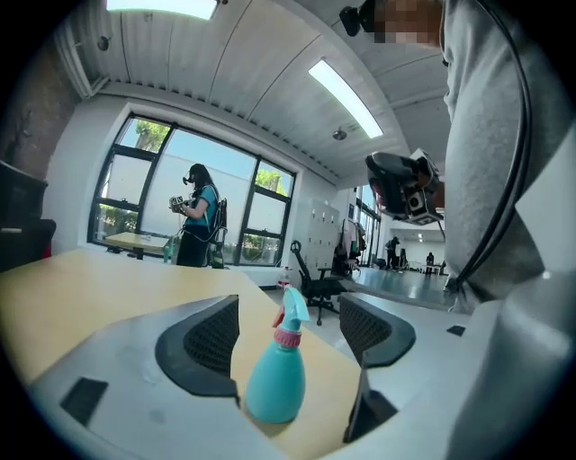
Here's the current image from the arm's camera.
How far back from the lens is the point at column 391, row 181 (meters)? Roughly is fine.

~0.20m

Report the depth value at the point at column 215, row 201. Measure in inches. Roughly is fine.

~51in

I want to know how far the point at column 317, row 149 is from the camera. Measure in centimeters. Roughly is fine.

~256cm

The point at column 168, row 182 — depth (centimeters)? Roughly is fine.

~171cm

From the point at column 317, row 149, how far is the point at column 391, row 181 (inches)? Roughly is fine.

~113in

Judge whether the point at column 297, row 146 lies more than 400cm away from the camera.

no

